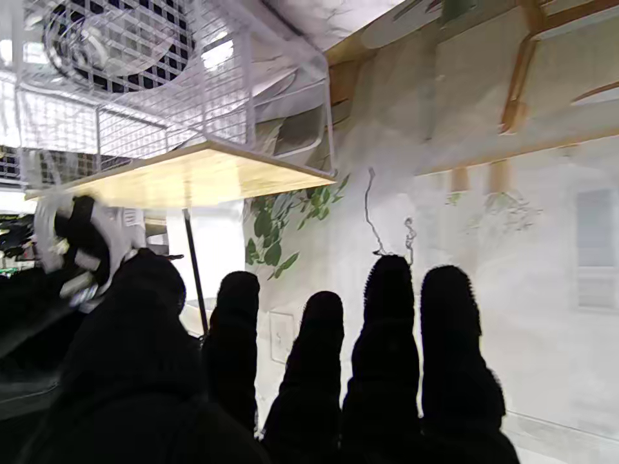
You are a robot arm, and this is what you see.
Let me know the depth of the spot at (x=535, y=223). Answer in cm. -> 49.7 cm
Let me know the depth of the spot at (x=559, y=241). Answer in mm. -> 474 mm
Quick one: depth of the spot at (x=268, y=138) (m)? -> 0.995 m
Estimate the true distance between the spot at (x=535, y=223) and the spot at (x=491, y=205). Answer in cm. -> 6.6 cm
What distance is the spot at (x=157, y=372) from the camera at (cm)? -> 5.8 cm
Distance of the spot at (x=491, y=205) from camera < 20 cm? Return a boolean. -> false
